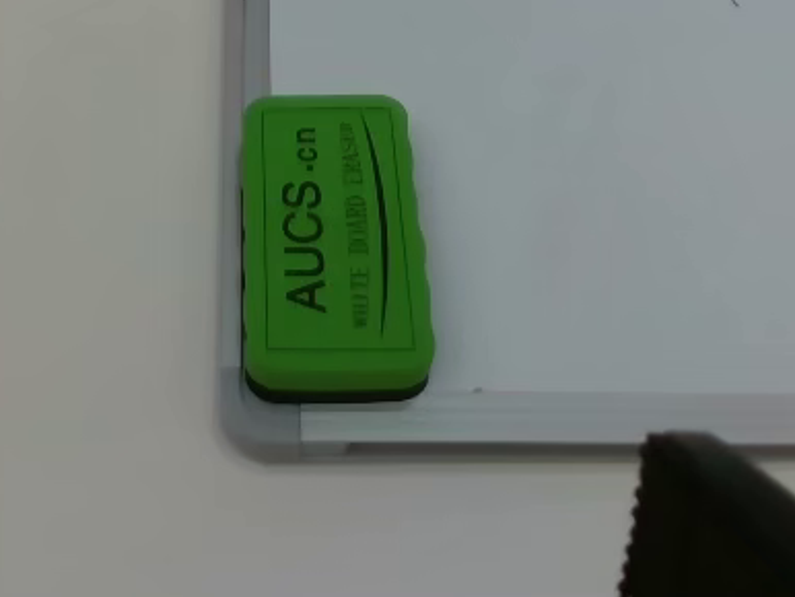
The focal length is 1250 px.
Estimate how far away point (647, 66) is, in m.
0.46
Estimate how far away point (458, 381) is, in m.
0.38
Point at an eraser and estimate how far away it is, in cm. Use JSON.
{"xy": [332, 248], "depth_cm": 37.7}
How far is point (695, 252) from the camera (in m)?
0.41
